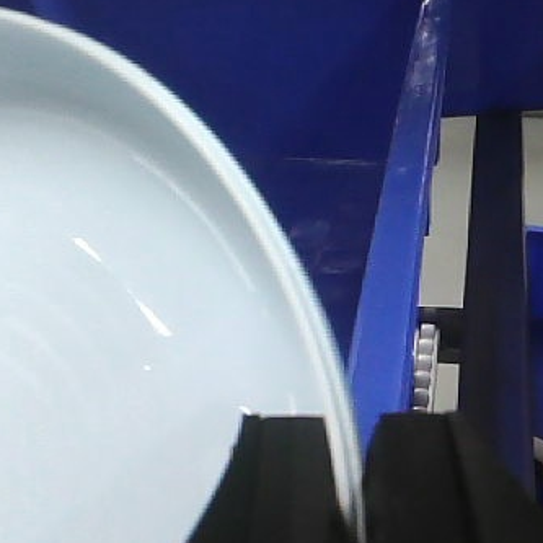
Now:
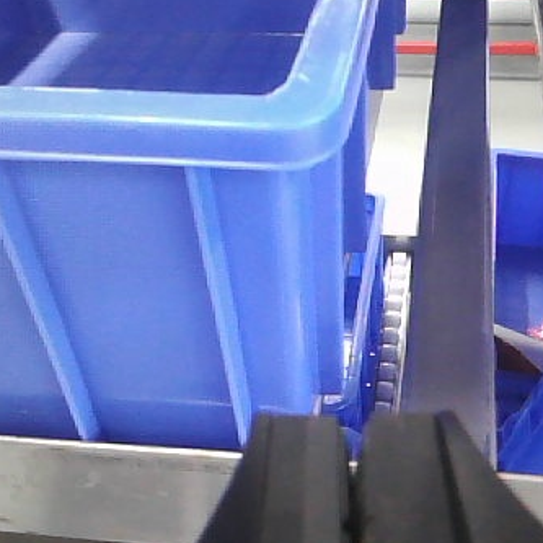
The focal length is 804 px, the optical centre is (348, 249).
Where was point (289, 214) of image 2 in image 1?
hidden
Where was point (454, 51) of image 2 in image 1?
[489, 192]
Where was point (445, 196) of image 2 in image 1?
[484, 383]
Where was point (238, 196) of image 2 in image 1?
hidden
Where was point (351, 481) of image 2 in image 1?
on the gripper
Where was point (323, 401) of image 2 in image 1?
out of view
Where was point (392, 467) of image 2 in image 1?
on the gripper
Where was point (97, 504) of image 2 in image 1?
out of view
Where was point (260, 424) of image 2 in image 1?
on the gripper
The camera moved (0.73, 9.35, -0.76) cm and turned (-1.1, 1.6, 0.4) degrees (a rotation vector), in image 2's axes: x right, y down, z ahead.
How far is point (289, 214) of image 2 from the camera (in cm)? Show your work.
Same point in image 1: hidden, so can't triangulate
Depth ≈ 26.3 cm
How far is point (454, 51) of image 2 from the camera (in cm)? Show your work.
Same point in image 1: (489, 192)
Lens distortion: small
Corrected for the turn = (489, 192) rotated by (1.1, -1.6, -0.4) degrees = (466, 176)
Disparity in y = 176 − 51 = 125 px
Pixels from centre = 176 − 249 = -73 px
Depth = (focal length × move down − pixels from centre × move ahead) ÷ disparity = (804 × 9.35 − (-73) × (-0.76)) ÷ 125 = (7517.4 − 55.48) ÷ 125 = 7461.92 ÷ 125 = 59.7 cm
